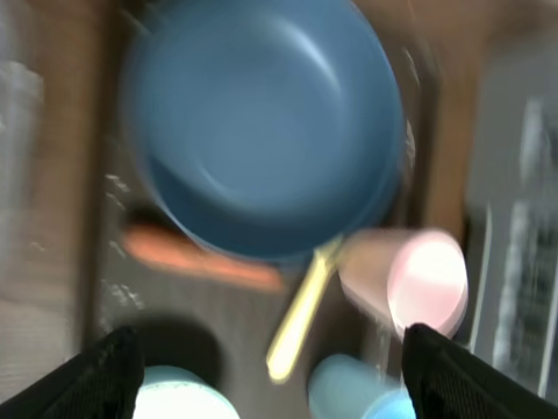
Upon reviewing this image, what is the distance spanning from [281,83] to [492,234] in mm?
257

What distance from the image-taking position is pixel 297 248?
27.6cm

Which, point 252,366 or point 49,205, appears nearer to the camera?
point 49,205

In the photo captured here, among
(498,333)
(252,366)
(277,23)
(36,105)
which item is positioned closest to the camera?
(36,105)

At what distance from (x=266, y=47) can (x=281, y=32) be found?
0.016 m

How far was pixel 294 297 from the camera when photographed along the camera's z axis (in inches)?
13.03

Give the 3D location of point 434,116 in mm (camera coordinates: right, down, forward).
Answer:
(155, -93, 382)

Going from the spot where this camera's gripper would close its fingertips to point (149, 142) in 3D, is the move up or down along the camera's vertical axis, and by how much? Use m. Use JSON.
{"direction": "up", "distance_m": 0.082}

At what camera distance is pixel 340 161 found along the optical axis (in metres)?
0.321

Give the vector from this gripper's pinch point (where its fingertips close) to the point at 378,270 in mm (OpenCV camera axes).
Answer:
(77, 11, 187)

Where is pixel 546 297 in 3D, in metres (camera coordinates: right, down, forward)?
(0.235, 0.077, 0.334)

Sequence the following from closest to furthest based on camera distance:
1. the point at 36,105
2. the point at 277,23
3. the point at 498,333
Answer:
the point at 36,105 < the point at 277,23 < the point at 498,333

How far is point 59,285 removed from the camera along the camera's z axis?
0.252 m

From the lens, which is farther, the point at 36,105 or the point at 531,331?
the point at 531,331

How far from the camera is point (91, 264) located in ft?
0.848

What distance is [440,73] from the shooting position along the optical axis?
38.1 cm

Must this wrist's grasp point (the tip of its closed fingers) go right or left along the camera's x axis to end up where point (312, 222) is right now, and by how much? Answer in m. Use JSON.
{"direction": "right", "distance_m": 0.029}

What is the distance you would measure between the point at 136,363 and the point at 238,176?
213mm

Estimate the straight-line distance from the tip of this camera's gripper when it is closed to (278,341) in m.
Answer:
0.237

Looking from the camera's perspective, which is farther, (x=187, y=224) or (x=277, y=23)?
(x=277, y=23)

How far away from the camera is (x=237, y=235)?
27.2 cm

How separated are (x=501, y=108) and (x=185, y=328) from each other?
36.5 cm

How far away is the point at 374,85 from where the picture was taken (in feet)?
0.976

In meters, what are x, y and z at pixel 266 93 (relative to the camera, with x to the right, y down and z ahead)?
(-0.010, -0.092, 0.300)

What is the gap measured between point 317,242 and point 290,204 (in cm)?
4.7

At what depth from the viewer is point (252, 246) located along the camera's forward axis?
268 millimetres
